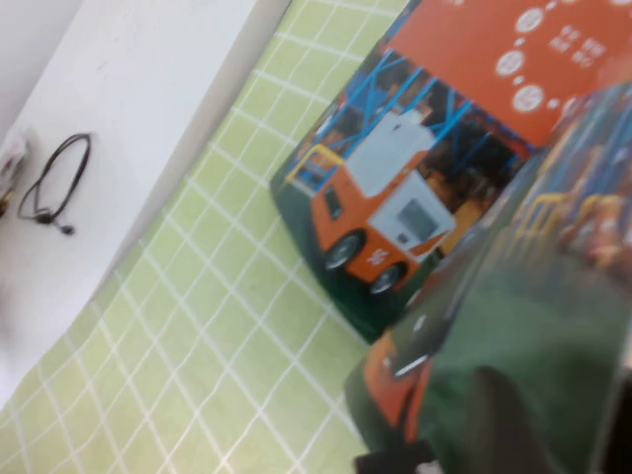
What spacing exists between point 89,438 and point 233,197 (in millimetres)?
243

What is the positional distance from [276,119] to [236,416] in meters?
0.226

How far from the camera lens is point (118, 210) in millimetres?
634

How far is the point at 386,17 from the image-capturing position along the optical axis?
416mm

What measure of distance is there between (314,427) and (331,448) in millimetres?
20

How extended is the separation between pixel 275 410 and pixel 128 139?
429 millimetres

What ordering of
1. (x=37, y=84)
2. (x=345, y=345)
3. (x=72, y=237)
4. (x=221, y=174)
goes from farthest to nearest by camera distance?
(x=37, y=84) → (x=72, y=237) → (x=221, y=174) → (x=345, y=345)

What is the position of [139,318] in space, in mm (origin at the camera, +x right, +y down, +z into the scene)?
(-152, 59, 520)

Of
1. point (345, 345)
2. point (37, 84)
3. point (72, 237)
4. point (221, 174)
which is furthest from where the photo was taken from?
point (37, 84)

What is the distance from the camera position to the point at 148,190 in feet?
1.978

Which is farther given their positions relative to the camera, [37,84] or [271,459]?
[37,84]

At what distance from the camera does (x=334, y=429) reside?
336 millimetres

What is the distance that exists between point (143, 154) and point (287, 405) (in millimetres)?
378

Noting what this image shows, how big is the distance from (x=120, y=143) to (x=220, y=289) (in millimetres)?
329

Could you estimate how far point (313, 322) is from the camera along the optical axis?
1.228ft

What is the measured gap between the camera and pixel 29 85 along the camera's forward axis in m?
1.099

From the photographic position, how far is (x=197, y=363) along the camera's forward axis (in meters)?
0.442

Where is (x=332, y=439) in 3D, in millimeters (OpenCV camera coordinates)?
(9, 105, 333)

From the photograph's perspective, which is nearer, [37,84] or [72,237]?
[72,237]

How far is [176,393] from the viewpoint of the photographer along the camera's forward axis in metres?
0.448

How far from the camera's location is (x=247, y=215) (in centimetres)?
45.5

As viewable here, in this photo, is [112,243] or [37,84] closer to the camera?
[112,243]

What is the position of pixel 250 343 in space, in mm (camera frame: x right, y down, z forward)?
(-44, 63, 409)
